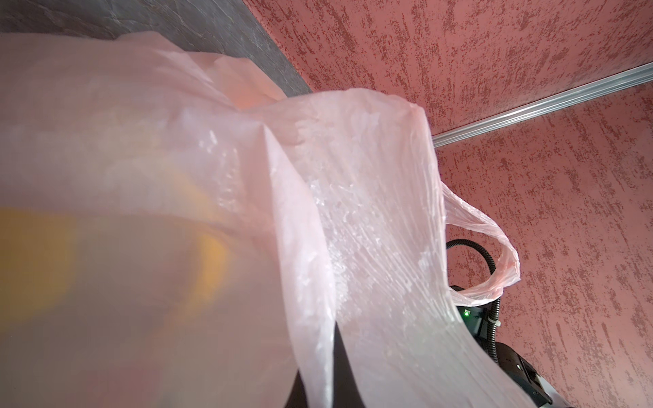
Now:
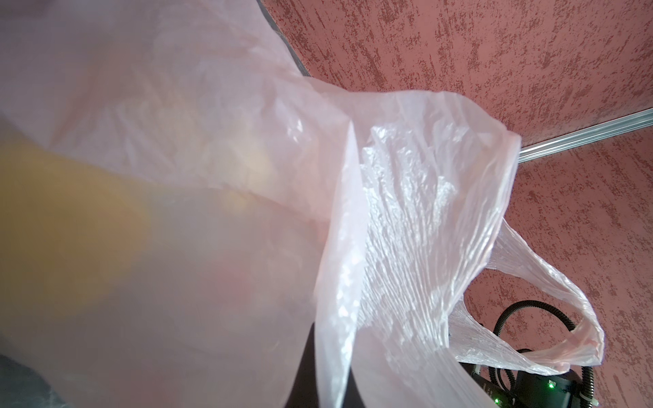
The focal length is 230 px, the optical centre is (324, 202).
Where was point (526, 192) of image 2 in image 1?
[498, 160]
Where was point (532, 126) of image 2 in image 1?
[508, 91]
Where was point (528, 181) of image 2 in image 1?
[501, 148]
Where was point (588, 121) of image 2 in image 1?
[563, 86]
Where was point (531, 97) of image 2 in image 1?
[508, 61]
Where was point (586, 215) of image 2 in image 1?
[551, 181]
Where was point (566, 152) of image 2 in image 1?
[539, 117]
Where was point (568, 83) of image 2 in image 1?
[546, 45]
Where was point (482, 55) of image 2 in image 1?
[458, 15]
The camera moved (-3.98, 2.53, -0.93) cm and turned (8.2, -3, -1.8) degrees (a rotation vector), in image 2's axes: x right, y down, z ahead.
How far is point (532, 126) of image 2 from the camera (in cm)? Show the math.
Match in image 1: (508, 91)
Lens distortion: small, but non-square pixels can throw off triangulation
Depth by eye ≈ 69.4 cm
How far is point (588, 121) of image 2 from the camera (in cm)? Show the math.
Match in image 1: (563, 86)
Lens distortion: small, but non-square pixels can throw off triangulation
Depth by eye ≈ 68.2 cm
